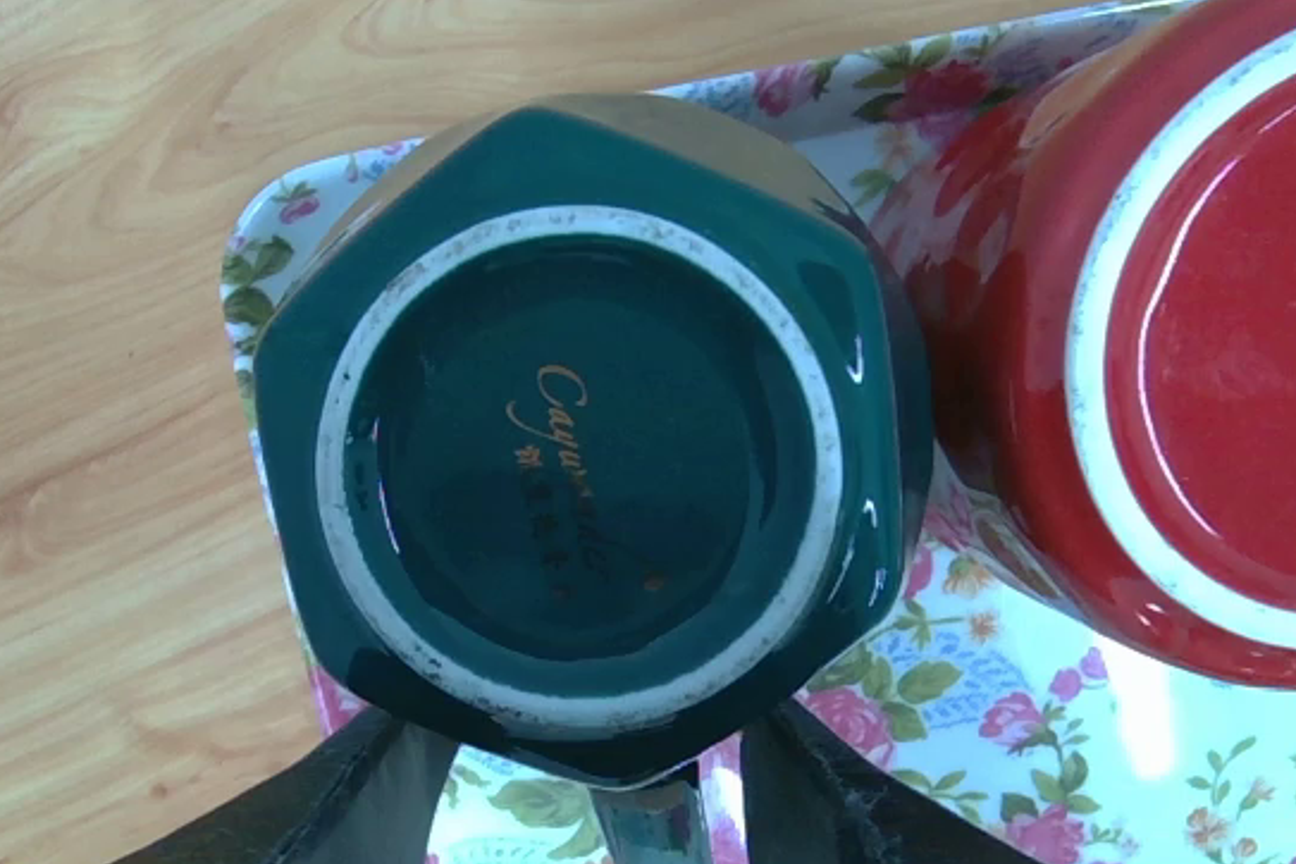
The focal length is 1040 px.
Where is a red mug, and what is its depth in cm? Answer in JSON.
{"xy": [1242, 247], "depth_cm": 10.5}
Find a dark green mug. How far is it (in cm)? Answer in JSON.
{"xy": [595, 378], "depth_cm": 10.3}
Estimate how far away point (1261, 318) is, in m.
0.106
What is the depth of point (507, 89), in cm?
18.8
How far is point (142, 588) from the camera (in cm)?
21.6
